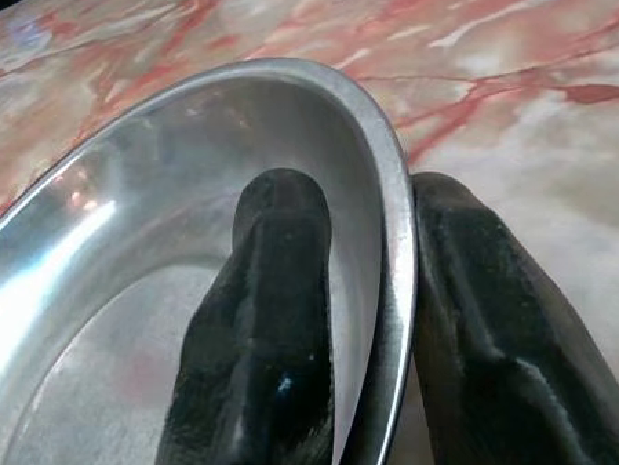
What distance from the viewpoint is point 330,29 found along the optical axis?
12.53 inches

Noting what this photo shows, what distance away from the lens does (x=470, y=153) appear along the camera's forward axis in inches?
7.59

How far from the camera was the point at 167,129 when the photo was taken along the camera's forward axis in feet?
0.593

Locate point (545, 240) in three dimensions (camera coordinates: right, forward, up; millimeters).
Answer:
(65, 153, -2)

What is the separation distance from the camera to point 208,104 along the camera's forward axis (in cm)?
17.0

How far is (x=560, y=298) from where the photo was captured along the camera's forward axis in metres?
0.067

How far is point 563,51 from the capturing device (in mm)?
219

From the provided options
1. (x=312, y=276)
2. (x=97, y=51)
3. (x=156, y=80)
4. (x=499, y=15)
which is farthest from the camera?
(x=97, y=51)

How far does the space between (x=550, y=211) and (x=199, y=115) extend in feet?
0.359

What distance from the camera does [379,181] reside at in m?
0.096

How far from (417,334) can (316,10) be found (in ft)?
1.040

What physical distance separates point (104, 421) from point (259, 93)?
101 mm

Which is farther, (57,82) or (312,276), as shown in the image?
(57,82)

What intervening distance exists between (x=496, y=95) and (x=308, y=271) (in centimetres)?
16.8

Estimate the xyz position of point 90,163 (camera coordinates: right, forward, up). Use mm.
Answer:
(-75, 192, 24)

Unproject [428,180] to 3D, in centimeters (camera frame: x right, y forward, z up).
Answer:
(2.0, 9.4, 0.9)

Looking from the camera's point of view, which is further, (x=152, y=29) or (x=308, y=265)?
(x=152, y=29)

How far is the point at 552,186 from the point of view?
0.549 feet

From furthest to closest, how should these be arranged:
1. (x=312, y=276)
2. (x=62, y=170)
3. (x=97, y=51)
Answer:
(x=97, y=51), (x=62, y=170), (x=312, y=276)

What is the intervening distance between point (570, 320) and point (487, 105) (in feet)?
0.528

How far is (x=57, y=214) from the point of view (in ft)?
0.641
